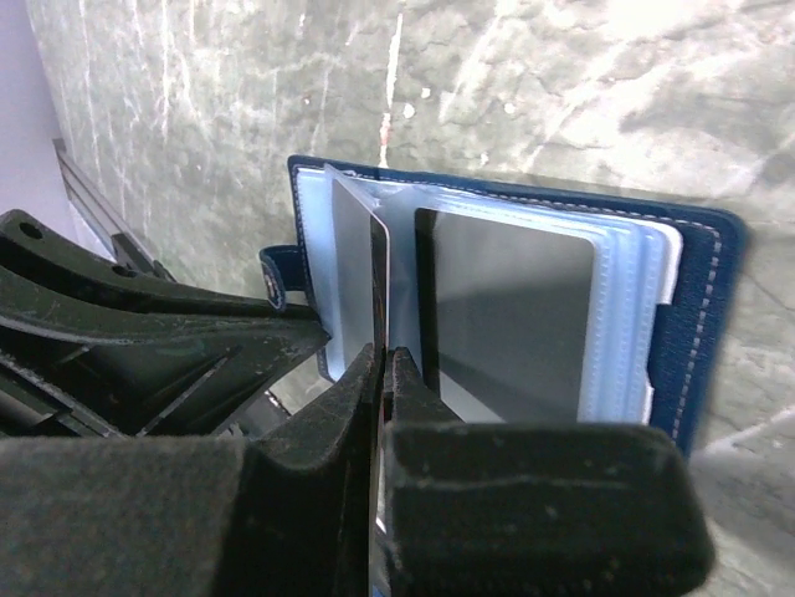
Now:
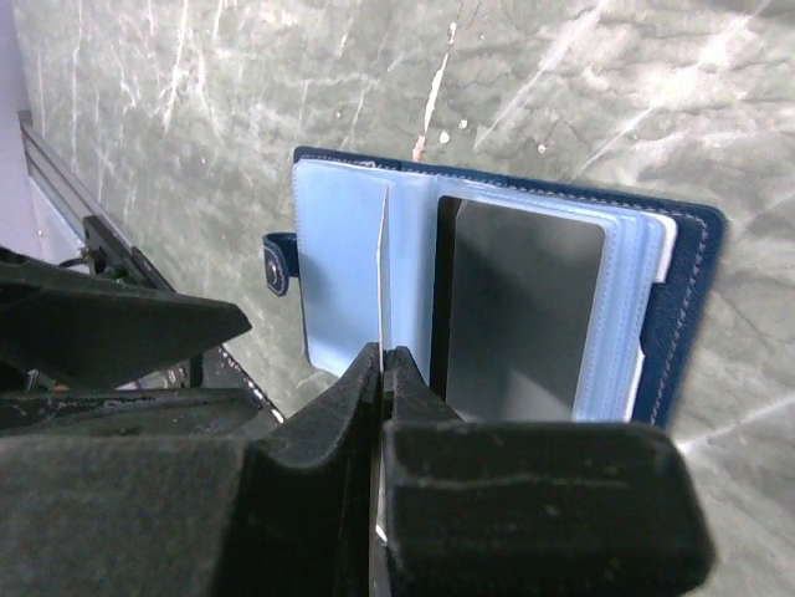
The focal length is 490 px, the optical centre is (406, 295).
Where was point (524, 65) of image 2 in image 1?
[480, 13]
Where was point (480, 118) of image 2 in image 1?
[441, 83]
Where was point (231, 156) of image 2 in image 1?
[221, 159]
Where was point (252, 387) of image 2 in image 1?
[268, 395]
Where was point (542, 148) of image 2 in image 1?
[509, 108]
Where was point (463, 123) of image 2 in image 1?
[426, 92]
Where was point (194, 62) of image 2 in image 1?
[178, 68]
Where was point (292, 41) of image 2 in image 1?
[257, 29]
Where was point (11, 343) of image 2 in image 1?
moved
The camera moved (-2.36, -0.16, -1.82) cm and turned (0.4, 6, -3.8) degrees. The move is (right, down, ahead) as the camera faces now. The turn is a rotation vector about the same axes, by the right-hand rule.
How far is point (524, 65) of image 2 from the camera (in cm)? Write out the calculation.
Match in image 1: (480, 13)
Lens distortion: small
Corrected for the turn = (480, 13) rotated by (-0.4, -6, 3.8) degrees = (446, 25)
Parallax in x = 446 − 524 = -78 px
Pixels from centre = 446 − 406 = 40 px
Depth = (focal length × move right − pixels from centre × move ahead) ÷ parallax = (490 × (-2.36) − 40 × (-1.82)) ÷ (-78) = (-1156.4 − (-72.8)) ÷ (-78) = -1083.6 ÷ (-78) = 13.9 cm
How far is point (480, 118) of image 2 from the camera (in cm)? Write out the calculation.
Match in image 1: (441, 83)
Lens distortion: small
Corrected for the turn = (441, 83) rotated by (-0.4, -6, 3.8) degrees = (403, 89)
Parallax in x = 403 − 480 = -77 px
Pixels from centre = 403 − 406 = -3 px
Depth = (focal length × move right − pixels from centre × move ahead) ÷ parallax = (490 × (-2.36) − (-3) × (-1.82)) ÷ (-77) = (-1156.4 − 5.46) ÷ (-77) = -1161.86 ÷ (-77) = 15.1 cm
